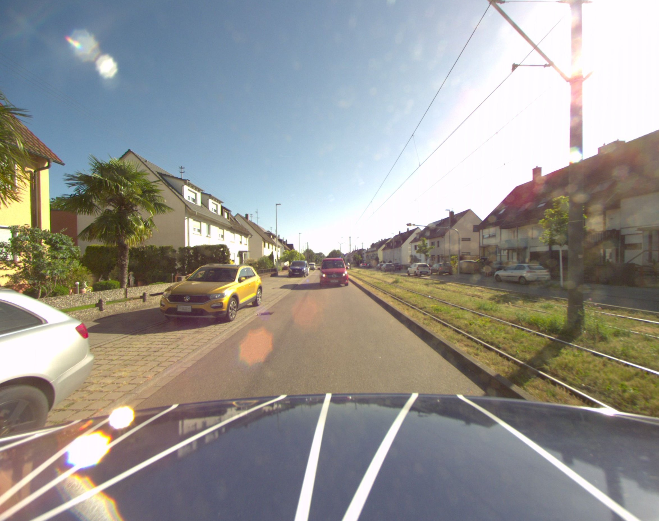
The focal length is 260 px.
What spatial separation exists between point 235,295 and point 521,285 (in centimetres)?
1844

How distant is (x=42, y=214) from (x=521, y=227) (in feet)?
130

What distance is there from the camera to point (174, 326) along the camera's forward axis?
6.79 m

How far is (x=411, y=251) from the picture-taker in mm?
67071

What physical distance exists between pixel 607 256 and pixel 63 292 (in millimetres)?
33946

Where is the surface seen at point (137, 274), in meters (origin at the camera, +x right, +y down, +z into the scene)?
(-11.77, 0.90, 15.60)

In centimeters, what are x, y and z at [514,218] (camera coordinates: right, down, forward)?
(2197, -493, 3056)

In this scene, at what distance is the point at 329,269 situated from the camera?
17867 mm

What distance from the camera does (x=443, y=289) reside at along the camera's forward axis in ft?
47.3

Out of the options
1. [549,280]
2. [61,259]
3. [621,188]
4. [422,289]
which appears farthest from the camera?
[621,188]

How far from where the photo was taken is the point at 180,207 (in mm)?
22380

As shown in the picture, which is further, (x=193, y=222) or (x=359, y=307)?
(x=193, y=222)

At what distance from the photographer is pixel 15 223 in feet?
32.3

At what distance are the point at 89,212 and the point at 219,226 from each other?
19.8m

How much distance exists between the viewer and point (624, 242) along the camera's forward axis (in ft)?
64.8

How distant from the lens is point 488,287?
15344 millimetres

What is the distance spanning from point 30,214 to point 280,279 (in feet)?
52.9

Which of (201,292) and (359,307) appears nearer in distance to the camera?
(201,292)

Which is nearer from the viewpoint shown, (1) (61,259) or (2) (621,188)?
(1) (61,259)

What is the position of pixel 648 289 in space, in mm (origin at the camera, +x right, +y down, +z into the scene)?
(16218, 1506, 13024)

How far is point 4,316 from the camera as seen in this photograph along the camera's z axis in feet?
7.21

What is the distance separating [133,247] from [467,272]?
32.3 meters

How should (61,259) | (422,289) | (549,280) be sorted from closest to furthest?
(61,259), (422,289), (549,280)
